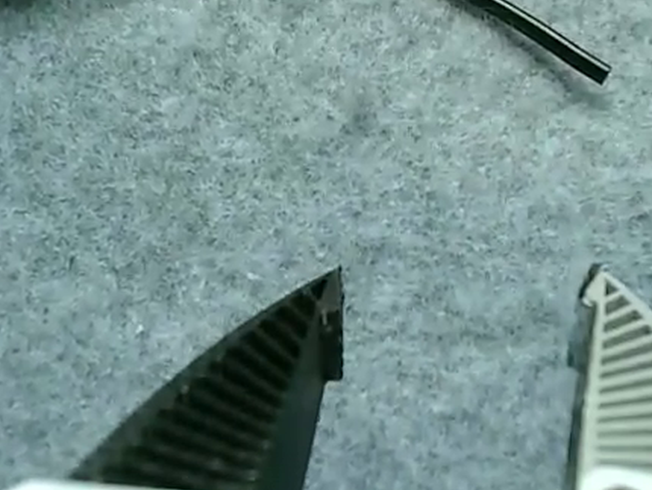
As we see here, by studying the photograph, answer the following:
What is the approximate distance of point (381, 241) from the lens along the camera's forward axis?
0.512 ft

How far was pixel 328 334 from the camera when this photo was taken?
0.121 metres

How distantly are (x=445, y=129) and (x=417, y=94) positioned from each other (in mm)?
10

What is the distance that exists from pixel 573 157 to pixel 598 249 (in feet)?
0.069

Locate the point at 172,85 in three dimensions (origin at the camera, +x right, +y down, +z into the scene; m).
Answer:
(-0.037, -0.039, 0.167)

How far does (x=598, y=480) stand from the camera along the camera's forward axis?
0.077m

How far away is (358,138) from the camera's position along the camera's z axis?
0.157 meters

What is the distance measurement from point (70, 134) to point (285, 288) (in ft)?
0.218

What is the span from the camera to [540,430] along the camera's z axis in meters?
0.150

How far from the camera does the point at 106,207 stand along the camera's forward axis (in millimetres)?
171

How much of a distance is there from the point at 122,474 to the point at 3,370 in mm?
106

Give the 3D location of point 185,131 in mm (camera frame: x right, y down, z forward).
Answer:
(-34, -27, 167)

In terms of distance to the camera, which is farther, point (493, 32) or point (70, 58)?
point (70, 58)

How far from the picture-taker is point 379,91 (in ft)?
0.513

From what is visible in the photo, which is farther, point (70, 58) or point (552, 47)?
point (70, 58)

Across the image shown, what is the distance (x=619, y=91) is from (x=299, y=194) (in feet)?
0.249

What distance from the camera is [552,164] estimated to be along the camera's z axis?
0.148 metres

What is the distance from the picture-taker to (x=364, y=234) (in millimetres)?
157

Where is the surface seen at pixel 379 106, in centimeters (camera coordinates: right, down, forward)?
(1.2, -3.2, 15.6)
